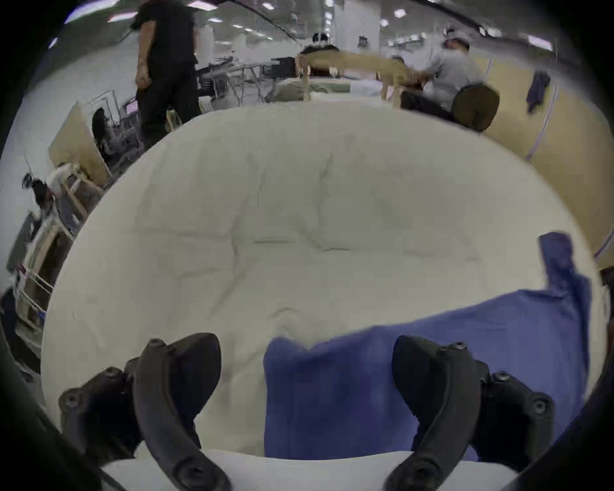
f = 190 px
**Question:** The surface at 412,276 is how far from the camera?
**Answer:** Looks like 13.6 centimetres.

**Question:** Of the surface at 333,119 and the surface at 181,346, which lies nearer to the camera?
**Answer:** Going with the surface at 181,346.

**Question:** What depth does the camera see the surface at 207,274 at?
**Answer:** The camera is 14.4 centimetres from the surface at 207,274.

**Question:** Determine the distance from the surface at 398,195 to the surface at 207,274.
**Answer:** 21.6 centimetres or so.

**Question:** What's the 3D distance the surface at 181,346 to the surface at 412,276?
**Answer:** About 16.5 centimetres.

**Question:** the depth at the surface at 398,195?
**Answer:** The camera is 19.6 centimetres from the surface at 398,195.

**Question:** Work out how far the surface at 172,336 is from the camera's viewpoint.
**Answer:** Around 11.1 centimetres.

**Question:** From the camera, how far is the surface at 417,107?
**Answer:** Roughly 100.2 centimetres.

